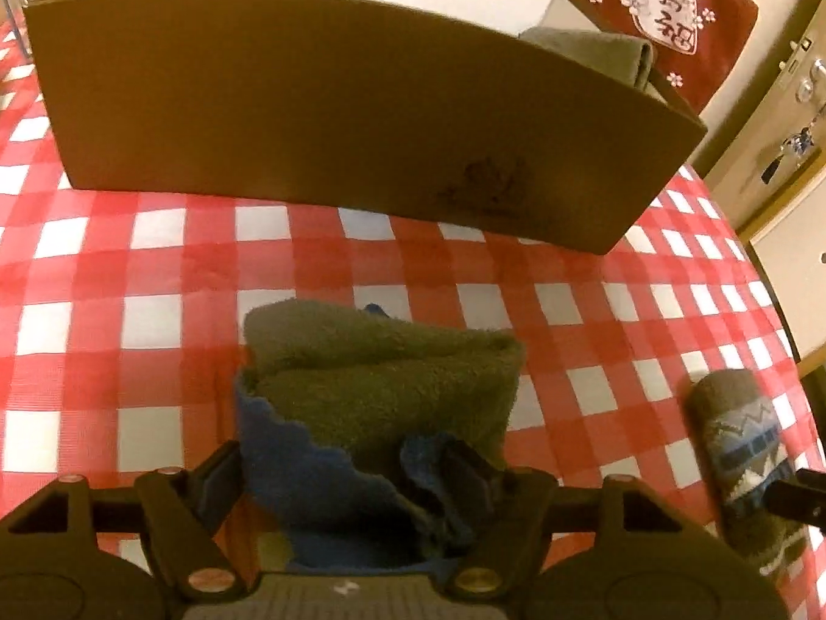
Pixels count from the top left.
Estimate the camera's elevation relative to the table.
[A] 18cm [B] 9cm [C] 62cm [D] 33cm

[A] 18cm

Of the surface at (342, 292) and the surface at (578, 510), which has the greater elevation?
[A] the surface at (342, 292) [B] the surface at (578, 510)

[B] the surface at (578, 510)

